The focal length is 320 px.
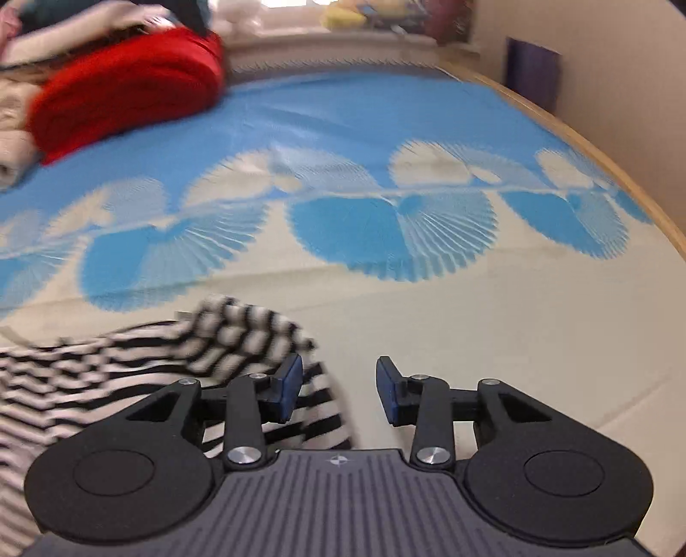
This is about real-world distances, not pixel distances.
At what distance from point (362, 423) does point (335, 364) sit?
0.051m

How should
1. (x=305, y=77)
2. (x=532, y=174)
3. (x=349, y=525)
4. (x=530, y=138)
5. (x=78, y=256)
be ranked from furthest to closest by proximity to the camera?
(x=305, y=77) > (x=530, y=138) > (x=532, y=174) > (x=78, y=256) > (x=349, y=525)

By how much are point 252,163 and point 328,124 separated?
0.593ft

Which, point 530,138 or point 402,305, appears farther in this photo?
point 530,138

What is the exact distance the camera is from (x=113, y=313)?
0.269m

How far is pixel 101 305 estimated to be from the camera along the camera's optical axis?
0.903 ft

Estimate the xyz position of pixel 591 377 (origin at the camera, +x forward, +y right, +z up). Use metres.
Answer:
(0.214, 0.223, -0.080)

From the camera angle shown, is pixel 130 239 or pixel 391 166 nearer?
pixel 130 239

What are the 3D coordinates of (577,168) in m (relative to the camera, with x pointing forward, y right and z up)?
(0.464, 0.456, 0.234)

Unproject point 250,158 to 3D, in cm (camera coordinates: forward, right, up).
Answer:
(45.4, -14.2, 20.2)

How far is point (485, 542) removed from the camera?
0.111ft

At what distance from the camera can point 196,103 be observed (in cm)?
61.4

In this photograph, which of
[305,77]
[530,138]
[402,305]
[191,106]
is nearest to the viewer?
[402,305]

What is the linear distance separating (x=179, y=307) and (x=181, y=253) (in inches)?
3.11

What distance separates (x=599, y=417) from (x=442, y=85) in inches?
34.17

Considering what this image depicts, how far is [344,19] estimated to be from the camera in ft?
2.791

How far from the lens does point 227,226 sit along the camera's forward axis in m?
0.348

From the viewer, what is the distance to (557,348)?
0.236 metres

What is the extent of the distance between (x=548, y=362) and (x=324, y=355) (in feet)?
0.631

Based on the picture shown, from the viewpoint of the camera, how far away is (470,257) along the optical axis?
12.20 inches

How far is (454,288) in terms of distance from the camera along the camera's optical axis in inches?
11.18

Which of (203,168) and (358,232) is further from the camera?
(203,168)

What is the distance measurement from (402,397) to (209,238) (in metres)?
0.306
